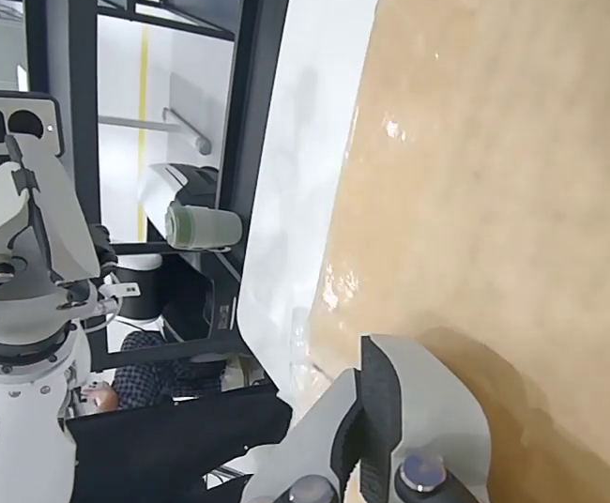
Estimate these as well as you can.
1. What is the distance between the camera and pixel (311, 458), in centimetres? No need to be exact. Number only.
9
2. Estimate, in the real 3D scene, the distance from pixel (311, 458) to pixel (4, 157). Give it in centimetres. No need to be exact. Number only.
27
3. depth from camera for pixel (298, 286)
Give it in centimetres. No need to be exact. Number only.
47
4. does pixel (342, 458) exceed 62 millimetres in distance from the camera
yes
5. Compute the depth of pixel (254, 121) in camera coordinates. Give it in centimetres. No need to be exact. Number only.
99
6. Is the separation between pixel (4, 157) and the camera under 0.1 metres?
no
